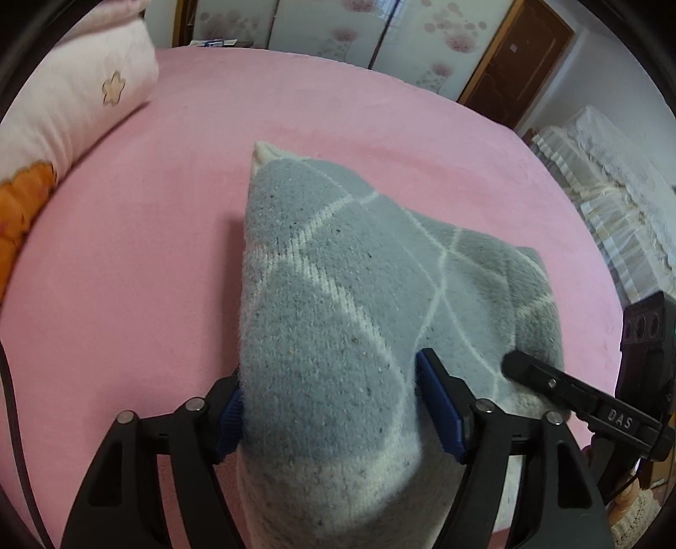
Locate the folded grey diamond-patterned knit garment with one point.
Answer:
[338,321]

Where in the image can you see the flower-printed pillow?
(72, 97)

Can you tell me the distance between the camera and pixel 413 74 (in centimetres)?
133.2

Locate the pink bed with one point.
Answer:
(127, 254)
